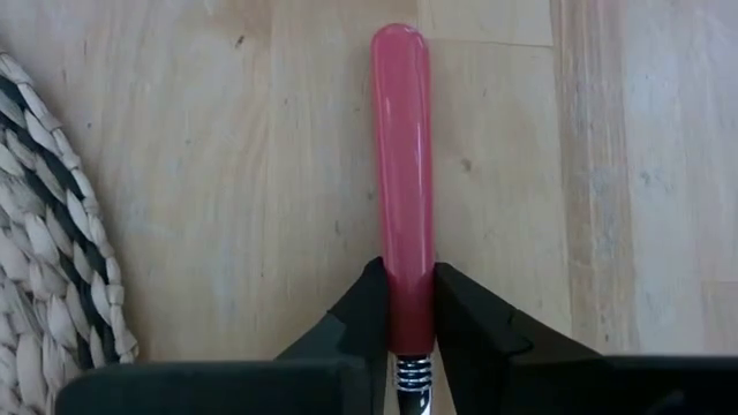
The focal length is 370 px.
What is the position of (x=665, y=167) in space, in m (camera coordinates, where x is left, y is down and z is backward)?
(-0.096, -0.014, -0.120)

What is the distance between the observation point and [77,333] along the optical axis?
92 millimetres

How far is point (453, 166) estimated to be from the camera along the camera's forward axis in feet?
0.37

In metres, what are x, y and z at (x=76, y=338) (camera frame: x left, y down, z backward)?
(0.074, 0.032, -0.092)

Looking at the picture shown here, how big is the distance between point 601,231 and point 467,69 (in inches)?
2.57

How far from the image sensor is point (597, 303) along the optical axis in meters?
0.11

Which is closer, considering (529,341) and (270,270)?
(529,341)

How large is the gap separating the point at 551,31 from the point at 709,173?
7.0cm

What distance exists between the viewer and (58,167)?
9.5 cm

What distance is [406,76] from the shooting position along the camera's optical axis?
0.334ft

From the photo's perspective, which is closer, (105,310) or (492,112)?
(105,310)

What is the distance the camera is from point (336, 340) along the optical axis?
0.210 feet

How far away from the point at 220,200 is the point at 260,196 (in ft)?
0.04

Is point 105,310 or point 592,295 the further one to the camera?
point 592,295

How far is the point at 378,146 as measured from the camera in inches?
4.03

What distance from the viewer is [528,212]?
114mm
